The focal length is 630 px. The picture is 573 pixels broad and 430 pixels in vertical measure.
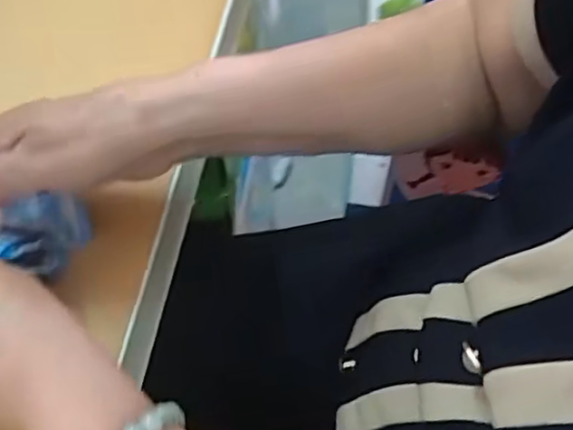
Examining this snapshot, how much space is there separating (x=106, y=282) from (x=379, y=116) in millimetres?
195

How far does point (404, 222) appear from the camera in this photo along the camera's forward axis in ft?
1.780

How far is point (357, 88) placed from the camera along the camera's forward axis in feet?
1.209

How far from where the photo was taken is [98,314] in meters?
0.375

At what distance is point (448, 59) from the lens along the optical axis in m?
0.384

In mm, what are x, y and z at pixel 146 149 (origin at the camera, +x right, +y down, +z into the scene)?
(-72, -33, 312)

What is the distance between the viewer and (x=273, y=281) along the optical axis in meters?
0.541

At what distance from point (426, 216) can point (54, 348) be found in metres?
0.368

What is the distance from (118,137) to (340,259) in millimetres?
276

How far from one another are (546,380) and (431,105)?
188 millimetres

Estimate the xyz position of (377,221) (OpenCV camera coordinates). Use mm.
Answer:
(77, 5, 557)

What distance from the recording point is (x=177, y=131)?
31.7 centimetres

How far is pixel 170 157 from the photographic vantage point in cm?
32.9

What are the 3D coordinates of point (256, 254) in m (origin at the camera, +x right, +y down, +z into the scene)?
(-0.029, 0.036, 0.566)

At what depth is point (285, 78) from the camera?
0.344 metres

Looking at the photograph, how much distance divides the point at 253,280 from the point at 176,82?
258 millimetres

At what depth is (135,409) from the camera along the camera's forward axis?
24.1cm
